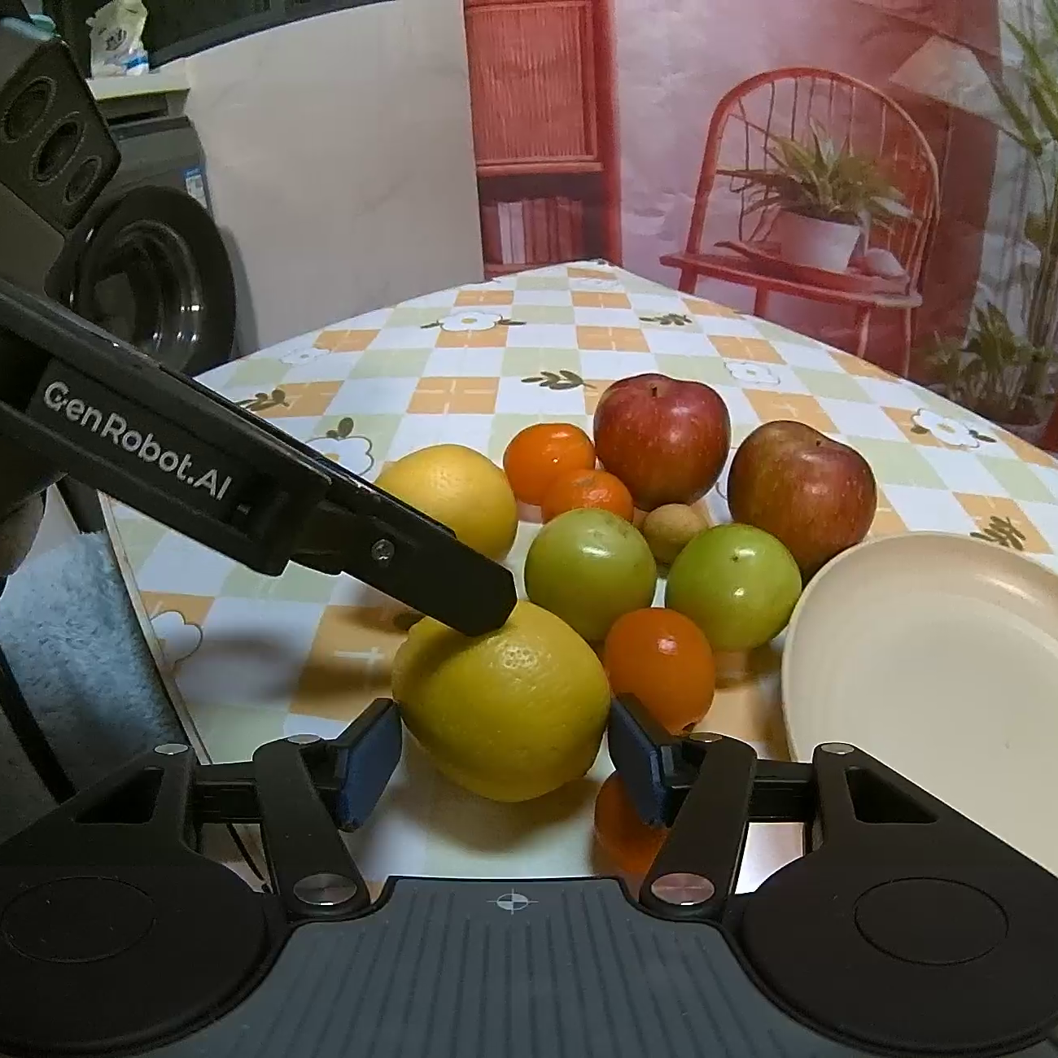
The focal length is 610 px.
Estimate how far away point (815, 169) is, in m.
0.682
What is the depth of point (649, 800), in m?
0.102
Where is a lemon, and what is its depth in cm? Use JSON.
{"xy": [508, 710], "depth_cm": 13.1}
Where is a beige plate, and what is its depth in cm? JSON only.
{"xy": [946, 655], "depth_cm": 19.5}
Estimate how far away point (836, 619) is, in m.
0.203
